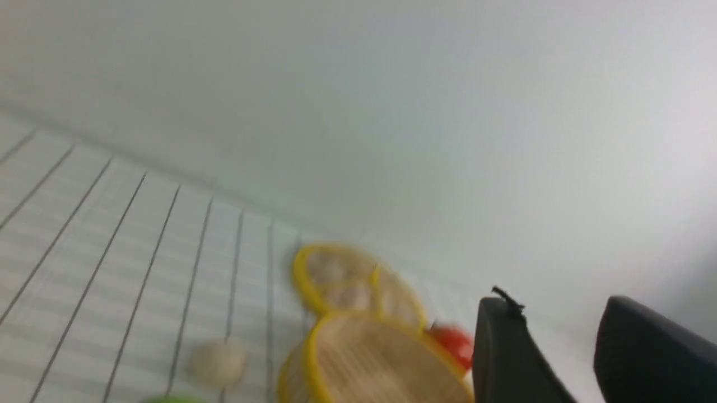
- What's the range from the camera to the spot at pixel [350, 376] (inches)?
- 22.2in
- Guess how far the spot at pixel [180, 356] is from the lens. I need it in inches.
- 19.6in
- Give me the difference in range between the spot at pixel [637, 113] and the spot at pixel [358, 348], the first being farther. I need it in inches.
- 10.3in
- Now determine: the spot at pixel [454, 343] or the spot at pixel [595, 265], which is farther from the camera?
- The spot at pixel [595, 265]
